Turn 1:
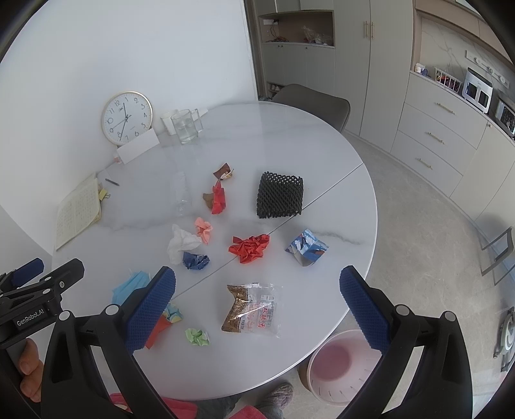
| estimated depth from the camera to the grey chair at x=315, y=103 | 765 millimeters |
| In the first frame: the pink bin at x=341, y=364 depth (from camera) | 518 millimeters |
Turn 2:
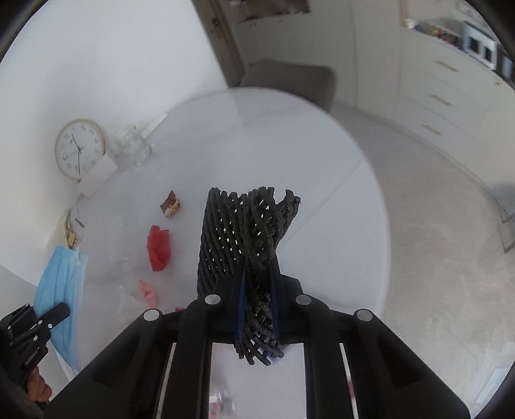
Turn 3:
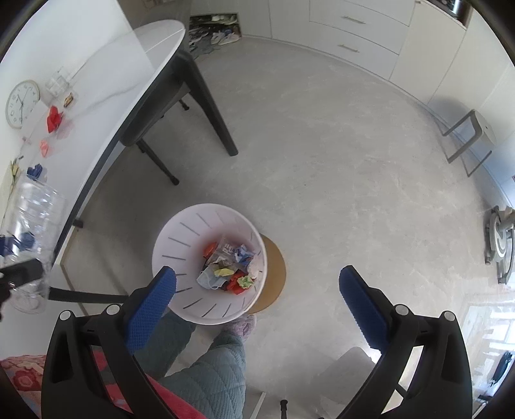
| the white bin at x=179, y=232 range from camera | 447 millimeters |
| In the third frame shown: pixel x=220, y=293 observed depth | 526 millimeters |
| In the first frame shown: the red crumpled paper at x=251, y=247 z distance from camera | 379 millimeters |
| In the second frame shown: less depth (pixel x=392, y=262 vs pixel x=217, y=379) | pixel x=217, y=379 |
